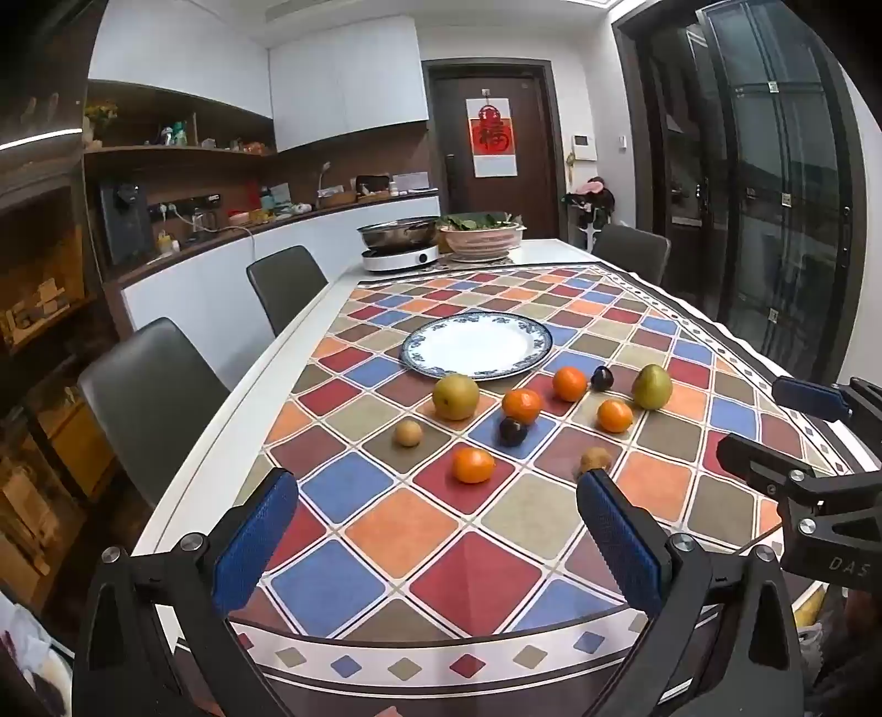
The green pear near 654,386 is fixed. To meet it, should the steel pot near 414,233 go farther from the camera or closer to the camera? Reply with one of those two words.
Closer
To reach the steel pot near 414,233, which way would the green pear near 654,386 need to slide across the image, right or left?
Left
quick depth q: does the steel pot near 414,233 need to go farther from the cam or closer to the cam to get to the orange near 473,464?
Closer
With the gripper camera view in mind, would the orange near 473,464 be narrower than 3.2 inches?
Yes
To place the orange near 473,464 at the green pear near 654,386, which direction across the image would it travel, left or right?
Right
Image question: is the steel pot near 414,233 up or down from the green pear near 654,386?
Up
